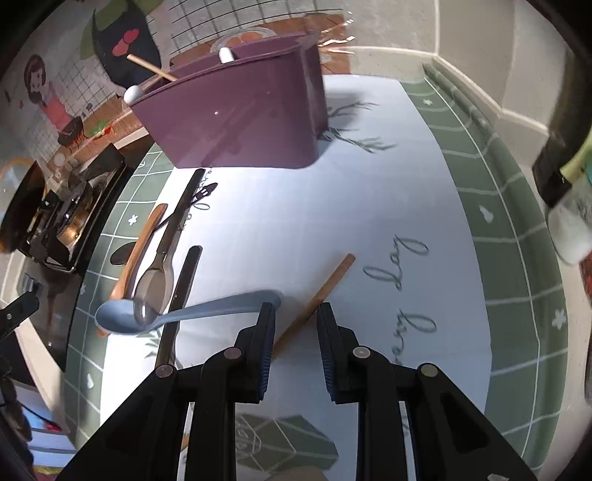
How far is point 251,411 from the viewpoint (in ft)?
0.352

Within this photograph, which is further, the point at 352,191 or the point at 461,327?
the point at 352,191

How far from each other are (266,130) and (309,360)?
16.3cm

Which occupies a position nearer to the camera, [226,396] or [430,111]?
[226,396]

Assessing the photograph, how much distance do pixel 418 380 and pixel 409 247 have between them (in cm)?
9.6

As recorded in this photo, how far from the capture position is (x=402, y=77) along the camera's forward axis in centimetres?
25.5

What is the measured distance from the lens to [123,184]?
25.5cm

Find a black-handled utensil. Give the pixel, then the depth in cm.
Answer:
[181, 292], 15.3 cm

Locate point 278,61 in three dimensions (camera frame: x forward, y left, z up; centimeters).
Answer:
(10.2, 1.0, 11.5)

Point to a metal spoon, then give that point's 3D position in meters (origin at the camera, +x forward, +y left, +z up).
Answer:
(159, 273), at (0.162, 0.111, -0.018)

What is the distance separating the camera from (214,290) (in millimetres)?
150

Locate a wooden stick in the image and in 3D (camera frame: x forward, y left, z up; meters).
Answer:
(318, 296), at (0.135, -0.014, -0.027)

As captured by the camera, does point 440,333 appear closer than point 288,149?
Yes

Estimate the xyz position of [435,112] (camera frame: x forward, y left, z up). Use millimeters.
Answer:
(202, -172, 171)

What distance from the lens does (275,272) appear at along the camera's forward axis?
0.148 meters

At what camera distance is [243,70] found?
0.361 feet

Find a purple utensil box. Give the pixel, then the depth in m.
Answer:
[244,114], 0.148 m

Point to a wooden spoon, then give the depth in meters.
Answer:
(136, 252), 0.178 meters

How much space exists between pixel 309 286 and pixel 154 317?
118mm

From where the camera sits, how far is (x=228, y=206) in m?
0.185

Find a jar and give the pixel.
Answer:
(570,221)

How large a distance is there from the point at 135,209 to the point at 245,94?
0.187m

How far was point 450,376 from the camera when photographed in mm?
93
